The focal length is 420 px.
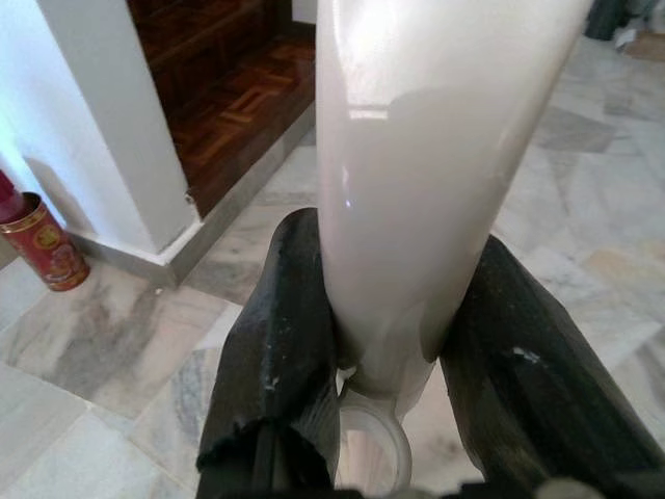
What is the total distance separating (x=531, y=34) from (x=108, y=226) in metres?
1.042

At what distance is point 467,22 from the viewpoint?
0.062 meters

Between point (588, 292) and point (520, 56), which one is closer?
point (520, 56)

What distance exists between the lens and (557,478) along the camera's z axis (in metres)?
0.071

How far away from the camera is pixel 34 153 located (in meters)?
0.862

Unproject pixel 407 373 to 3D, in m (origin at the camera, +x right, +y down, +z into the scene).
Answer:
(0.013, 0.023, 0.075)

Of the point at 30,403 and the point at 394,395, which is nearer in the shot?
the point at 394,395

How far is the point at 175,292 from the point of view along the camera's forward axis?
1020 mm

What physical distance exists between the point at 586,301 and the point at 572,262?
0.123 m

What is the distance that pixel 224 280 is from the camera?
41.09 inches

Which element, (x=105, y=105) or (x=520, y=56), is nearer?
(x=520, y=56)

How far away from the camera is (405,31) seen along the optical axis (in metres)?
0.064

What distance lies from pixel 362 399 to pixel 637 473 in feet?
0.161

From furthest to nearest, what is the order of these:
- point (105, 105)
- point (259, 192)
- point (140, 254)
point (259, 192), point (140, 254), point (105, 105)

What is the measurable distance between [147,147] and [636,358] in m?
1.093

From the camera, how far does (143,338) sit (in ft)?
3.064

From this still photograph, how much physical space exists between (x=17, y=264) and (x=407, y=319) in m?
1.326

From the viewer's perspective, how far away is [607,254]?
1.080m

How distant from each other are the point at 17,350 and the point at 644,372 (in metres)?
1.332

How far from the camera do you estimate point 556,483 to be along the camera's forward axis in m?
0.071

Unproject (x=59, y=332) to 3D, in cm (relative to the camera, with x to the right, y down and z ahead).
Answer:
(-62.2, 19.6, 95.2)

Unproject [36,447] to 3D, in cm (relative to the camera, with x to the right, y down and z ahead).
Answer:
(-55.9, 38.0, 79.4)

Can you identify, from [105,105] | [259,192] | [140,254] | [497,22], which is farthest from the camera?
[259,192]
